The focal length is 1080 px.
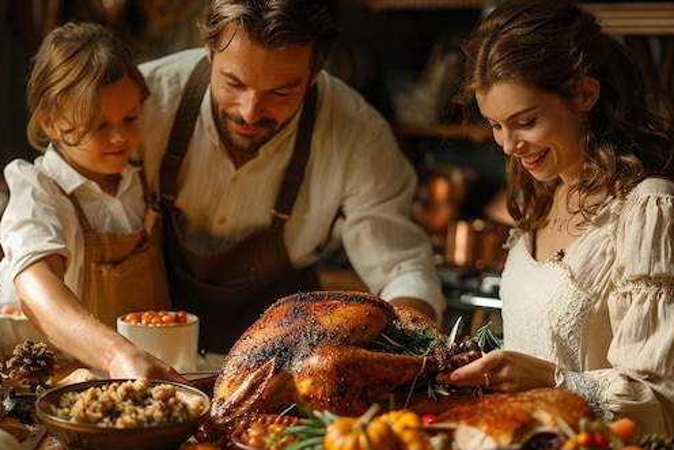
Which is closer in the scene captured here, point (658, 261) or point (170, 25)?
point (658, 261)

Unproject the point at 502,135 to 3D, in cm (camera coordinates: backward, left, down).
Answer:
(-222, -34, -18)

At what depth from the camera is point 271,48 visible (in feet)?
8.44

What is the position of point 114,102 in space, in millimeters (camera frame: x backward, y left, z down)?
(-2615, 540, -297)

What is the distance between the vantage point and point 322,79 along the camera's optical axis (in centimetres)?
308

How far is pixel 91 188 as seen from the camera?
268cm

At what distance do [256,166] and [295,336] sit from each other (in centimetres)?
108

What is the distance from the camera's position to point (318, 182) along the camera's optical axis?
3032 mm

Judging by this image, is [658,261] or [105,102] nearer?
[658,261]

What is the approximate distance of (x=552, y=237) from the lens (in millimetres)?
2406

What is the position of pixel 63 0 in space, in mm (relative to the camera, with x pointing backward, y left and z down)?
(-4906, 1251, -1024)

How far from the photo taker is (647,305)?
2.00 meters

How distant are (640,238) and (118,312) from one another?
1345mm

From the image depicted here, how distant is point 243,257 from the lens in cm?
299

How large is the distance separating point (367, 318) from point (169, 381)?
391 millimetres

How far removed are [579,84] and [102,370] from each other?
45.4 inches

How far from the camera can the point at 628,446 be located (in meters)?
1.64

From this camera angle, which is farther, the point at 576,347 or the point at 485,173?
the point at 485,173

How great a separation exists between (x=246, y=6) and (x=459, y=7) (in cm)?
236

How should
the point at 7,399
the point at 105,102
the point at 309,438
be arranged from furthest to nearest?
the point at 105,102 > the point at 7,399 > the point at 309,438

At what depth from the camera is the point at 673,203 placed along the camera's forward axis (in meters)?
2.07

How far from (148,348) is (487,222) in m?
2.47

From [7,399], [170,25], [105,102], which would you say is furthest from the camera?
[170,25]
